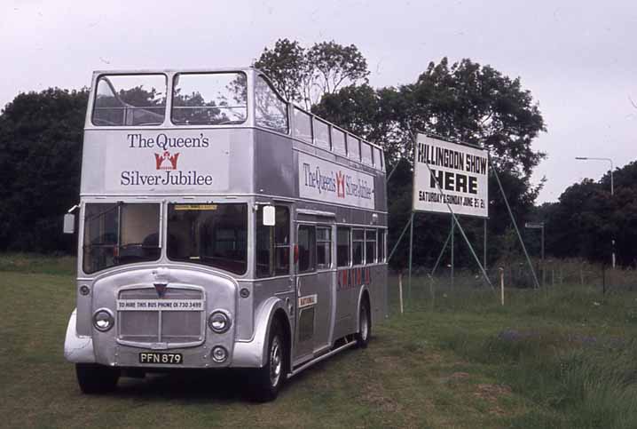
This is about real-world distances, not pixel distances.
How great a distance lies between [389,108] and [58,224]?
20.0m

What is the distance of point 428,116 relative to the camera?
170 feet

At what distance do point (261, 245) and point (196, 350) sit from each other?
1.51 meters

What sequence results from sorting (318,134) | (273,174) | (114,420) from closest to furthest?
(114,420), (273,174), (318,134)

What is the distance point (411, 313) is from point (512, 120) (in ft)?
90.8

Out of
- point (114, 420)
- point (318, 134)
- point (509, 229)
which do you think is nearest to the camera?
point (114, 420)

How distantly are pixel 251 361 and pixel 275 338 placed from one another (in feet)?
3.40

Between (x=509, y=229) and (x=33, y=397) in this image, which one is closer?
(x=33, y=397)

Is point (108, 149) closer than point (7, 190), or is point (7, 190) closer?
point (108, 149)

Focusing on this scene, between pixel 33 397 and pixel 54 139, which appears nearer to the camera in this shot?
pixel 33 397

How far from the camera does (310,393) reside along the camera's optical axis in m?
12.9

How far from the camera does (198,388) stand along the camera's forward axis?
13.1 m

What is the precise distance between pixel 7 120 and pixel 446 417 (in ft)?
175

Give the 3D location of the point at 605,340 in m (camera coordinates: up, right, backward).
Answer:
(-1.97, 4.50, -15.13)

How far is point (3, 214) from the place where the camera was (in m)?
57.1

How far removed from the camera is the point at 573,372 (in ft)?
40.3

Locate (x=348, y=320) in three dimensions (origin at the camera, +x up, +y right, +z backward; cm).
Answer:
(-188, 53, -1722)

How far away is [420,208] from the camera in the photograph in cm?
2967

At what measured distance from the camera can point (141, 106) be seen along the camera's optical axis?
478 inches

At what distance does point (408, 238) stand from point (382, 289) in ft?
65.3

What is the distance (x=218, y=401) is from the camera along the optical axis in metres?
12.1

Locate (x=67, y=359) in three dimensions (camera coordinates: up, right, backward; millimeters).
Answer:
(-1742, -3020, -11641)

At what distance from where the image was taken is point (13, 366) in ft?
49.6
